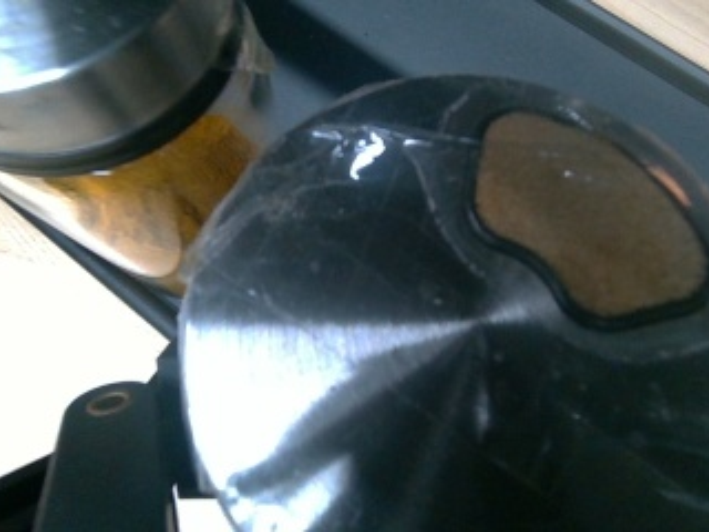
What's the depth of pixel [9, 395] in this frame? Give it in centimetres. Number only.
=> 20.4
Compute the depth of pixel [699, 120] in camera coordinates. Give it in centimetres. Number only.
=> 23.2
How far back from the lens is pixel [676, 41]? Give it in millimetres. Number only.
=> 256
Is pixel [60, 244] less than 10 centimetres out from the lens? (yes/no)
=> no
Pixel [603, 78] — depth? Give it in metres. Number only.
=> 0.239
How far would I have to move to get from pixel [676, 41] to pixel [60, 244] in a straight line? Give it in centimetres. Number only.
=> 33.1
